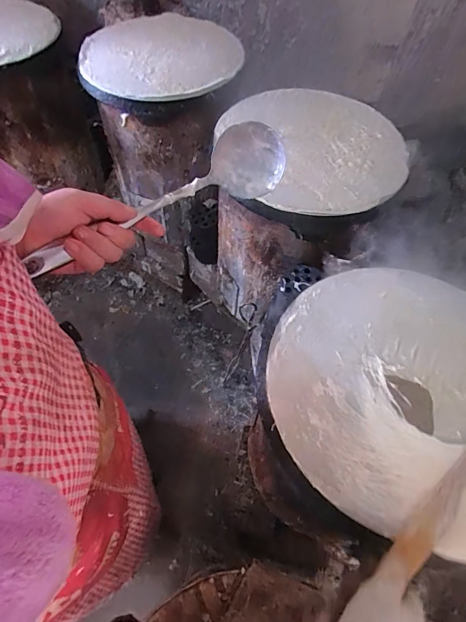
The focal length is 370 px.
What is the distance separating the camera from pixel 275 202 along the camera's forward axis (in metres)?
0.66

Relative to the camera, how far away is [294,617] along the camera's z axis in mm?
432

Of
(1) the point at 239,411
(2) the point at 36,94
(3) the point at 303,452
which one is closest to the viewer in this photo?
(3) the point at 303,452

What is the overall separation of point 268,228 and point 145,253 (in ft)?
2.67

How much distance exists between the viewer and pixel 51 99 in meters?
1.09

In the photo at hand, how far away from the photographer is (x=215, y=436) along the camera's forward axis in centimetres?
129.2

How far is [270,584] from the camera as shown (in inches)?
17.90

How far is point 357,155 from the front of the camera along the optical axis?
73.1cm

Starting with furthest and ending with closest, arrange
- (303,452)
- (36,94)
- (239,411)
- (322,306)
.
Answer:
(239,411) → (36,94) → (322,306) → (303,452)

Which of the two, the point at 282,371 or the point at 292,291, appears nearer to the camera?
the point at 282,371

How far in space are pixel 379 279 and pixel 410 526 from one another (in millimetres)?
337

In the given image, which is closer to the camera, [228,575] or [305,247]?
[228,575]

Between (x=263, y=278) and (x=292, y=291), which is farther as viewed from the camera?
(x=263, y=278)

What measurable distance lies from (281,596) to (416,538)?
0.18 metres

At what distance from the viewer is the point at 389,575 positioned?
36.8cm

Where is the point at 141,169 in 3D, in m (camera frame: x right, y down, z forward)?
(-0.250, -0.384, 1.009)

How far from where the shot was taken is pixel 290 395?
1.574 ft

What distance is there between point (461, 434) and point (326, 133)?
60.1 centimetres

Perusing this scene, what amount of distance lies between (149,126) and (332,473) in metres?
0.83

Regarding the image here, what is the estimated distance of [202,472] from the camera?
4.073 ft

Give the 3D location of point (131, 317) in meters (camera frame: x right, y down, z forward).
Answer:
(-0.420, 0.026, 1.526)

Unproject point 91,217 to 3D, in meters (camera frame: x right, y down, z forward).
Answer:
(-0.144, -0.095, 0.377)

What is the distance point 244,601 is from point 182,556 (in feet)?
2.49
